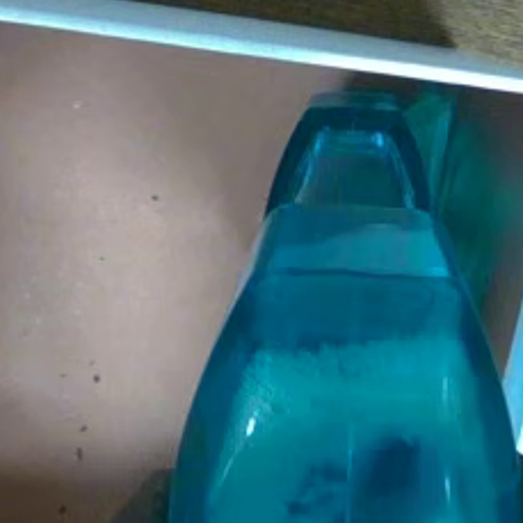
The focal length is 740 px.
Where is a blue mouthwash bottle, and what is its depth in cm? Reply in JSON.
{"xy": [343, 503], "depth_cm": 6.8}
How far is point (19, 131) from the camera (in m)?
0.19
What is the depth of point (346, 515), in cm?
6.8
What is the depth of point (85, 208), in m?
0.20
